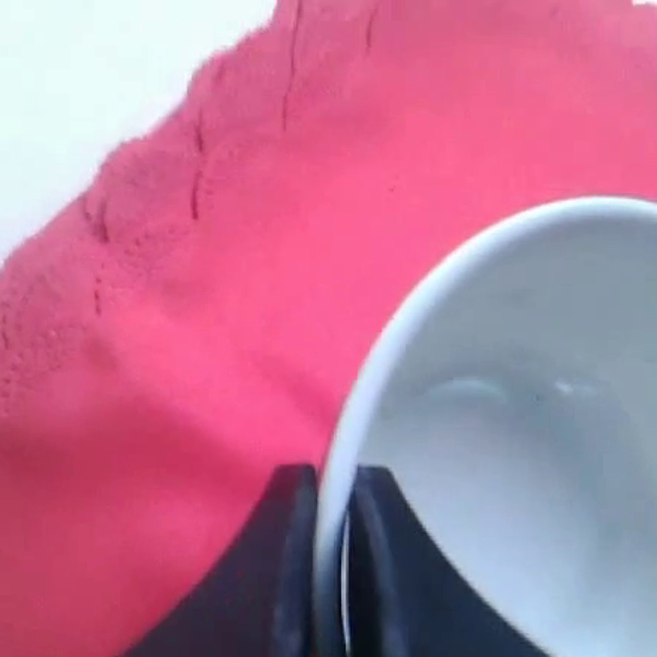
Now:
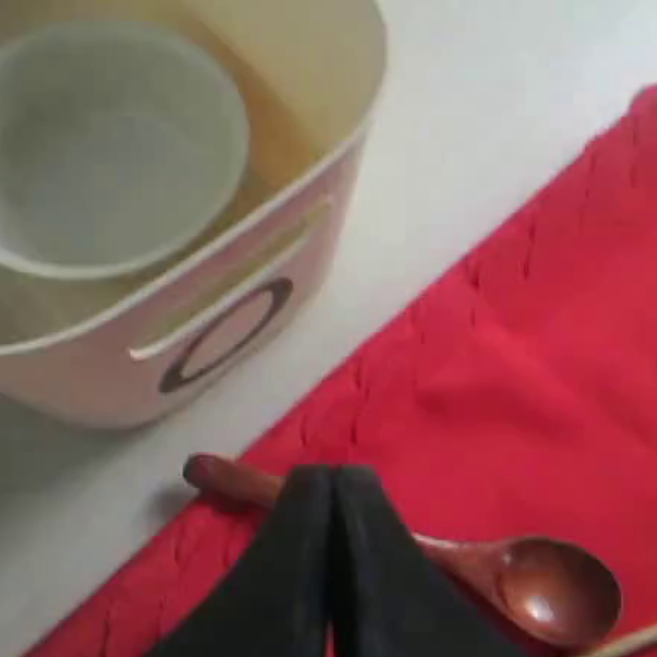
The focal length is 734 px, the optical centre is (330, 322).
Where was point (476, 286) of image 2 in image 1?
[105, 241]
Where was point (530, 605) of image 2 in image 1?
out of view
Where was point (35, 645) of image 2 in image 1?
out of view
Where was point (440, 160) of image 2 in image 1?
[65, 35]
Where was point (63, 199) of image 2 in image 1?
out of view
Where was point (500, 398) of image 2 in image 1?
[150, 430]
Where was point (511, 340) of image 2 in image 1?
[169, 327]
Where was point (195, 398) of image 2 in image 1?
out of view
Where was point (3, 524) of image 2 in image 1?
out of view
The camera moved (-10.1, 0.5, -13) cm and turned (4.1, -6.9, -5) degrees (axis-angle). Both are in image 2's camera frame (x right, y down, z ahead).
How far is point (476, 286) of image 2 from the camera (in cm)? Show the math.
Match in image 1: (105, 241)
Lens distortion: small
With the camera's turn undone = (105, 241) rotated by (-4.1, 6.9, 5) degrees = (205, 281)
Parallax in x = 205 - 476 = -271 px
Pixels from centre = 205 - 330 = -125 px
Depth = (focal length · move right - pixels from centre · move ahead) / parallax = (734 · (-10.1) - (-125) · (-13)) / (-271) = (-7413.4 - 1625) / (-271) = -9038.4 / (-271) = 33.4 cm
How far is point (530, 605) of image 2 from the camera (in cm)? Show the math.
Match in image 1: out of view, so can't triangulate
Depth ≈ 29.0 cm
